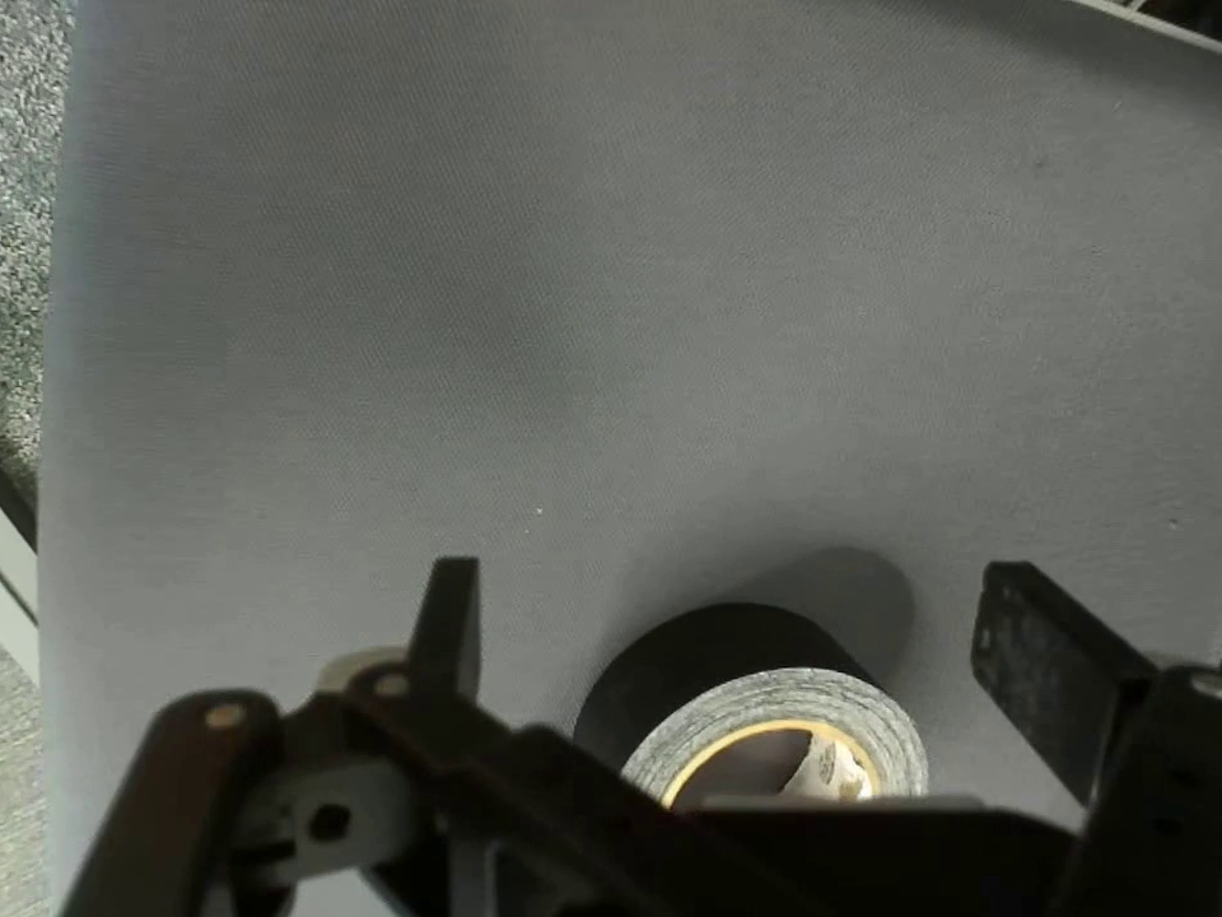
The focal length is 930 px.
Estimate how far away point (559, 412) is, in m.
0.31
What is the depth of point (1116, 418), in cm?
34.2
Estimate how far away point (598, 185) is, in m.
0.29
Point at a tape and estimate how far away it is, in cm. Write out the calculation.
Location: (705, 664)
Edges: (580, 711), (887, 696)
Size in pixels = √((887 - 580)² + (711 - 696)²) = 307 px
Real size ≈ 10.7 cm
Distance from the camera = focal length · real size / size in pixels = 930 · 10.7 / 307 = 32.4 cm
